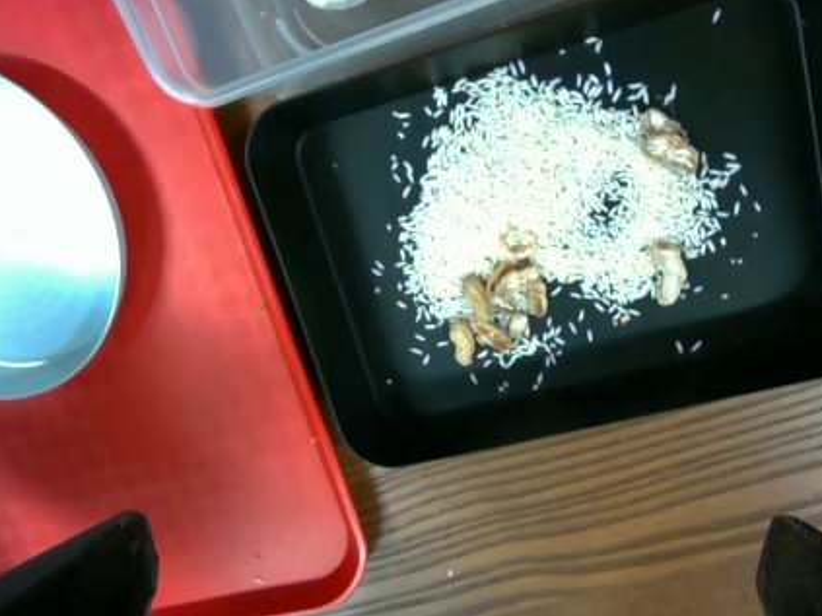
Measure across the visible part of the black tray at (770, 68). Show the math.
Actual span: about 19.8 cm
Edges: (542, 17), (628, 416)
Apparent span = sqrt((628 - 542)^2 + (416 - 17)^2) = 408 px
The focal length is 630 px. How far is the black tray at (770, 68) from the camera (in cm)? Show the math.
Depth = focal length * actual span / apparent span = 630 * 19.8 / 408 = 30.6 cm
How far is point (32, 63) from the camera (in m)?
0.33
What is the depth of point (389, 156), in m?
0.32
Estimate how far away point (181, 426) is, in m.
0.37
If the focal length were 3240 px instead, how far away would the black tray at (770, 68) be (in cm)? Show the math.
Depth = focal length * actual span / apparent span = 3240 * 19.8 / 408 = 157.2 cm
